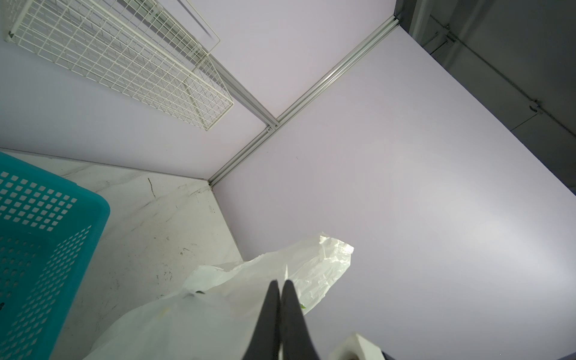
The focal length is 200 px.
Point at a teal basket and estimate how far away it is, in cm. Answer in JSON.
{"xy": [52, 215], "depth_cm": 35.6}
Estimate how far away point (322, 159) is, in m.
0.790
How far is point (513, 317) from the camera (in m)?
0.551
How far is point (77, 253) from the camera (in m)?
0.319
